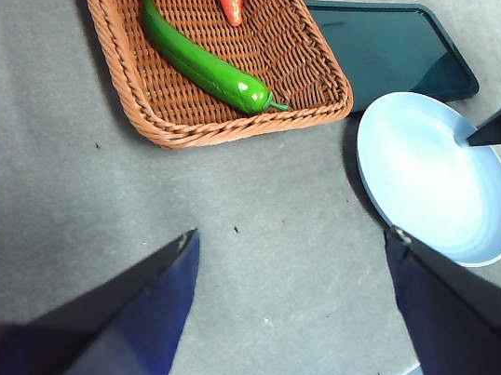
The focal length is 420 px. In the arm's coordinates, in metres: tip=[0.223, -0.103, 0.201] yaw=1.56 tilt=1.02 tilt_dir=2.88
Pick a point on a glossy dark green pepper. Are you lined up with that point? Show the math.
Glossy dark green pepper: at (199, 62)
Going straight down, the gripper lands at: (185, 352)
Offset right in the picture ~ -0.028 m, ignoring height (the point only appears right of the landing spot because of the viewpoint)
Offset up in the picture ~ 0.211 m
Picture right, in the arm's axes = (cos(yaw), sin(yaw)) = (cos(1.56), sin(1.56)) = (0.011, 1.000)
Picture up, in the arm's axes = (-sin(yaw), cos(yaw)) = (-1.000, 0.011)
Move = offset right * picture right + offset up * picture up = -0.028 * (0.011, 1.000) + 0.211 * (-1.000, 0.011) = (-0.211, -0.026) m
New position = tip + move = (0.223, -0.103) + (-0.211, -0.026) = (0.012, -0.129) m
Length of the move = sqrt((-0.211)**2 + (-0.026)**2) = 0.213 m
Lined up (within 0.02 m)? 0.213 >= 0.02, so no
